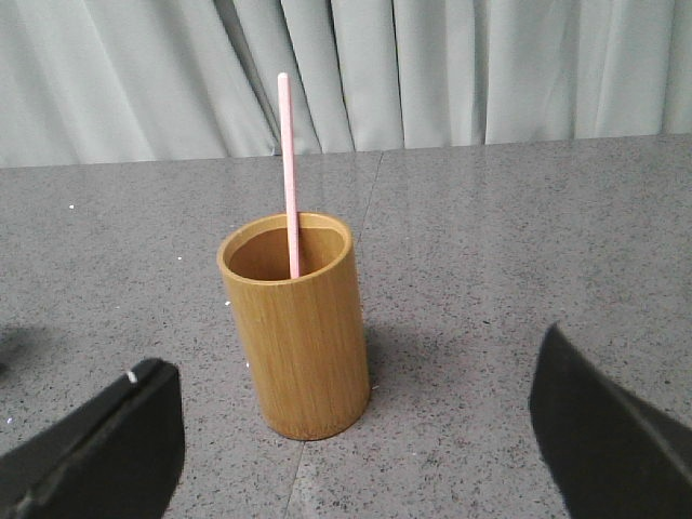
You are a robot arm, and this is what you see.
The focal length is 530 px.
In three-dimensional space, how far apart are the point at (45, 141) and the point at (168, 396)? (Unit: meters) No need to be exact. 0.87
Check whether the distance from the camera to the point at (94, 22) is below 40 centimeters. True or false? false
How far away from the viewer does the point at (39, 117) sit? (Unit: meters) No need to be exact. 0.82
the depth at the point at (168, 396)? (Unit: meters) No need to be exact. 0.11
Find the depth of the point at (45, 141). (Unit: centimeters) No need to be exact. 84
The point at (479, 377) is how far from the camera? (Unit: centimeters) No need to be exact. 38
